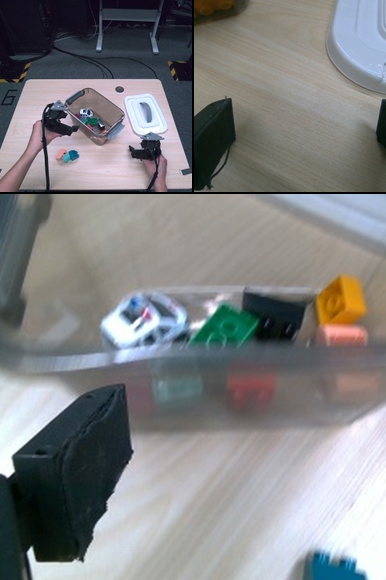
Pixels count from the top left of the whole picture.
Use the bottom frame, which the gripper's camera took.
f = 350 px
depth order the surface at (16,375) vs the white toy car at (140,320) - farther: white toy car at (140,320)
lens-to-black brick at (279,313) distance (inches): 9.8
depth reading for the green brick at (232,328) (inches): 10.0
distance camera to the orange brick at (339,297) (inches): 10.1
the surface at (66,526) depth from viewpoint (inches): 2.8
